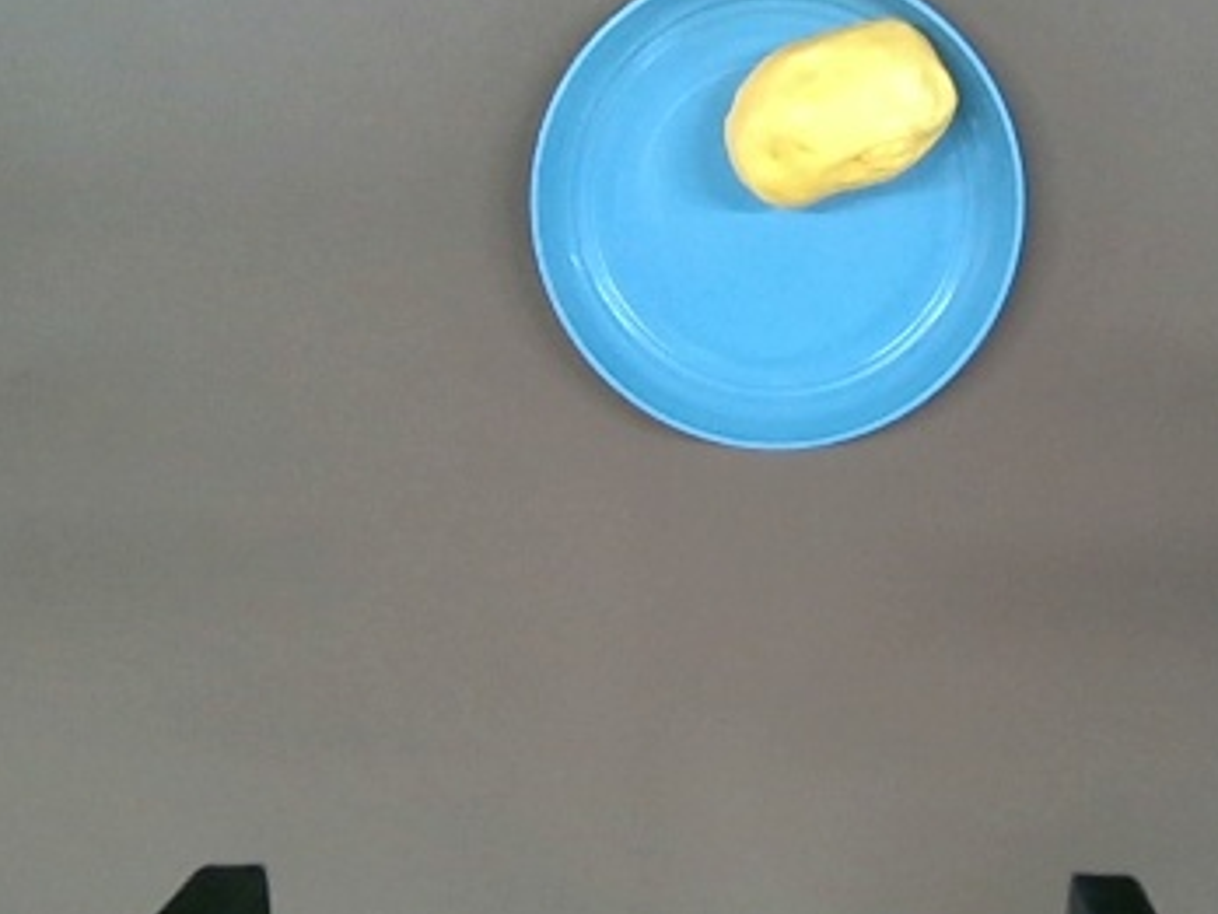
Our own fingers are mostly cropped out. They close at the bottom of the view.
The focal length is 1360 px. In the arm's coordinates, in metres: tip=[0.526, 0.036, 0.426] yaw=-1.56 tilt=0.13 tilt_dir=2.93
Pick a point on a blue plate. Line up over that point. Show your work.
Blue plate: at (743, 320)
Where the gripper would land: (765, 309)
Offset right in the picture ≈ -0.009 m
Offset up in the picture ≈ -0.005 m
Picture right, in the arm's axes = (cos(yaw), sin(yaw)) = (cos(-1.56), sin(-1.56)) = (0.011, -1.000)
Picture up, in the arm's axes = (-sin(yaw), cos(yaw)) = (1.000, 0.011)
Move = offset right × picture right + offset up × picture up = -0.009 × (0.011, -1.000) + (-0.005) × (1.000, 0.011) = (-0.005, 0.009) m
Target = tip + move = (0.526, 0.036) + (-0.005, 0.009) = (0.521, 0.045) m
Distance to move = √((-0.005)² + 0.009²) = 0.010 m
Already lined up (within 0.02 m)? 0.010 < 0.02, so yes
